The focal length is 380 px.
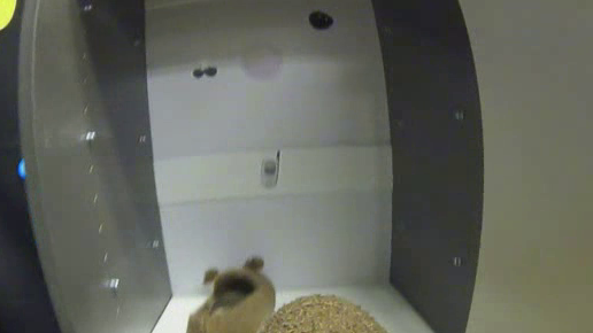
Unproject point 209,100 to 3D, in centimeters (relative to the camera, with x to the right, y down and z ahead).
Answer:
(-12.7, -12.0, 56.0)

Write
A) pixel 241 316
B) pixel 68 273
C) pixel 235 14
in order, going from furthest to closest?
pixel 235 14 → pixel 241 316 → pixel 68 273

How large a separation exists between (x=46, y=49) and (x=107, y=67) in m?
0.139

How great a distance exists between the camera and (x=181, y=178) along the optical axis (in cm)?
55.9

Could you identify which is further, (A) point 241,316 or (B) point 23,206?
(B) point 23,206

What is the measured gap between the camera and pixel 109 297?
0.313 m

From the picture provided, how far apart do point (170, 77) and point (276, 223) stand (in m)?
0.310

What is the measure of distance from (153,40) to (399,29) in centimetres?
36.4

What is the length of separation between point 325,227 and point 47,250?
426mm

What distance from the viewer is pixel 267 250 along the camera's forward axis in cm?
57.8

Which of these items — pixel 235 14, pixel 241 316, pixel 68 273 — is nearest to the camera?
pixel 68 273

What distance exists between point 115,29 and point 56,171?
0.864 ft

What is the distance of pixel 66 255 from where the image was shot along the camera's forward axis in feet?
0.824

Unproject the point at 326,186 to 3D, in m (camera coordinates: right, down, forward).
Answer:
(0.047, 0.034, 0.581)

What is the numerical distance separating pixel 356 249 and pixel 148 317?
344 mm

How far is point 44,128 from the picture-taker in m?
0.247

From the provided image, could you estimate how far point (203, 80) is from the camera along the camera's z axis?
55.8 centimetres

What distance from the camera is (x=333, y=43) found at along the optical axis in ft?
1.881

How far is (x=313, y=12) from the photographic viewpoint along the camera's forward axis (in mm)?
568

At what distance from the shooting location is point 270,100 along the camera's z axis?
0.569 metres

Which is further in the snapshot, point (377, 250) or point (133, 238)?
point (377, 250)

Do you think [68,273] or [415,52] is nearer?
[68,273]

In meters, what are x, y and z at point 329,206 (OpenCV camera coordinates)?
(0.051, 0.069, 0.583)
